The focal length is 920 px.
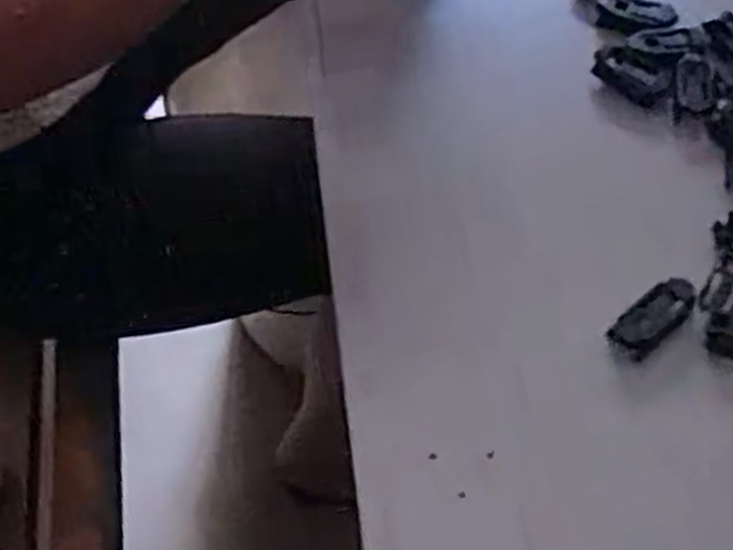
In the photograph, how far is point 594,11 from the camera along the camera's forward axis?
576mm

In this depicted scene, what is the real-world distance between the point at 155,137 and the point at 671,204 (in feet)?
1.28

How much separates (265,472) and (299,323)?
0.17 metres

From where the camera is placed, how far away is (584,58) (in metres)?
0.55

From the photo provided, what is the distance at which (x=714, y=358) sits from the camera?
0.45 metres

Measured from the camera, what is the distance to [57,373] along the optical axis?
76.2 cm

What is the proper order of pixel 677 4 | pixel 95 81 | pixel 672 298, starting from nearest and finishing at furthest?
pixel 672 298 → pixel 677 4 → pixel 95 81

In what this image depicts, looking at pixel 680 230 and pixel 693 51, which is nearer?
pixel 680 230

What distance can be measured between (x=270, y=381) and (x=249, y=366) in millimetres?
28

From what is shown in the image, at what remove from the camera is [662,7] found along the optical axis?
571 mm

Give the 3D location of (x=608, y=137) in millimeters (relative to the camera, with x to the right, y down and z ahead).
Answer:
(141, -80, 525)

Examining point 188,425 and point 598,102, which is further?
point 188,425

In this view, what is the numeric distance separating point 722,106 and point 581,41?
0.10m

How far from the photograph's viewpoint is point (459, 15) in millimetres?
587

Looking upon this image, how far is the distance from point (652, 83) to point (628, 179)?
0.07 m

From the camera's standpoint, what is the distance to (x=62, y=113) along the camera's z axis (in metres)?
0.65

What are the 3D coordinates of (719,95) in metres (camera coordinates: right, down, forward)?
(0.208, -0.107, 0.530)

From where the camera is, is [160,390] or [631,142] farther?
[160,390]

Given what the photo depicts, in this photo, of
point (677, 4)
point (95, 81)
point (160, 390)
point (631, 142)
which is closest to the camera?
point (631, 142)

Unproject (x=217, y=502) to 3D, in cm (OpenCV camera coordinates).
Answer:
(-16.0, 24.6, 100.7)

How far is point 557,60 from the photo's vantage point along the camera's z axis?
55.8 cm

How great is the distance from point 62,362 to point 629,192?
482mm

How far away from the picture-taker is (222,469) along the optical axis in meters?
1.01
